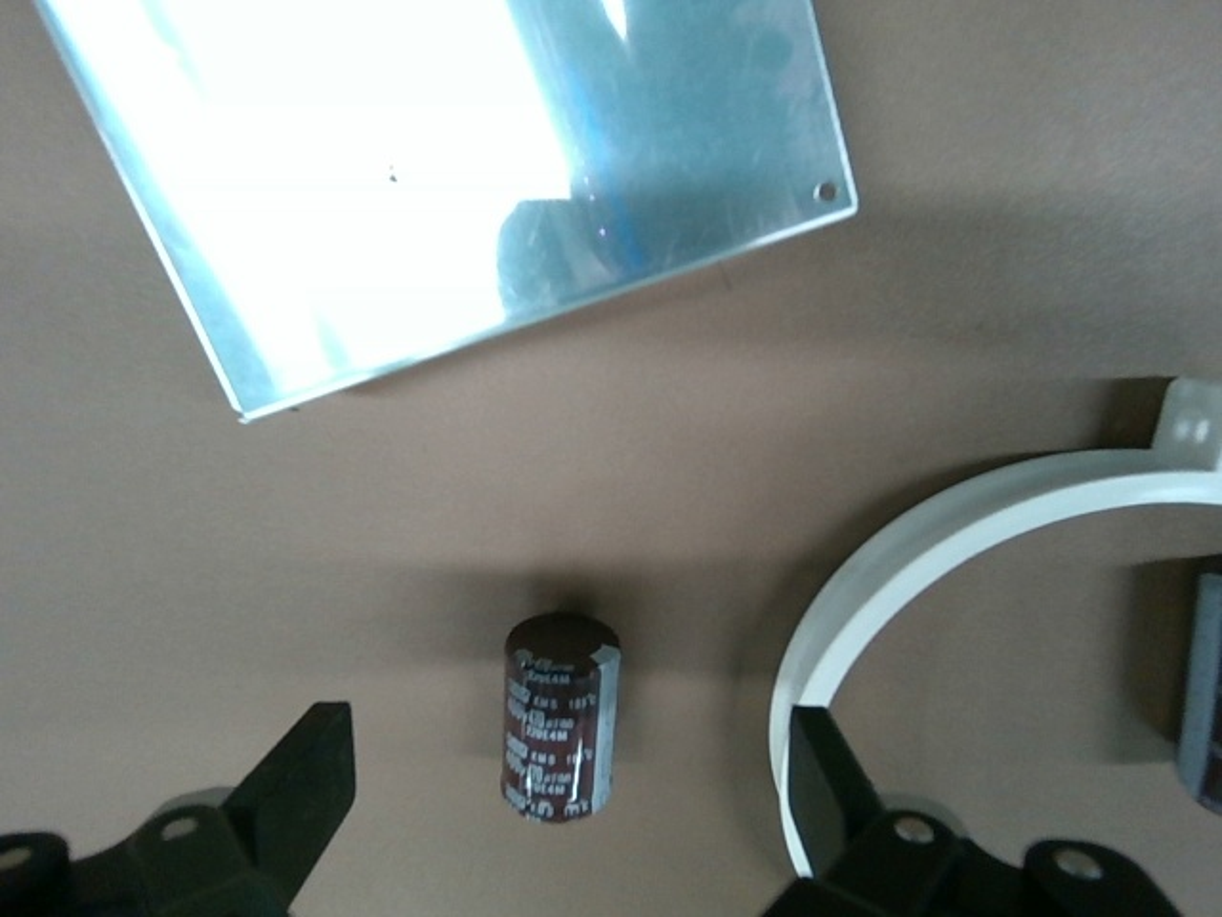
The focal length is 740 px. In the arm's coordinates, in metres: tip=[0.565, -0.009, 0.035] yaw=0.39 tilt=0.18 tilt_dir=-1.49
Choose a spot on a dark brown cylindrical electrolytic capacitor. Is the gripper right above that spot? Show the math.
Dark brown cylindrical electrolytic capacitor: pixel (562, 658)
Spot straight below the gripper: (578, 701)
Gap right in the image ≈ -0.005 m
Gap up in the image ≈ 0.010 m
Image right, in the arm's axes = (cos(yaw), sin(yaw)) = (cos(0.39), sin(0.39)) = (0.925, 0.380)
Image up, in the arm's axes = (-sin(yaw), cos(yaw)) = (-0.380, 0.925)
Move = gap right × image right + gap up × image up = -0.005 × (0.925, 0.380) + 0.010 × (-0.380, 0.925) = (-0.008, 0.007) m
Target = tip + move = (0.565, -0.009) + (-0.008, 0.007) = (0.557, -0.002) m
Length of the move = √((-0.008)² + 0.007²) = 0.011 m
Lined up (within 0.02 m)? 0.011 < 0.02, so yes
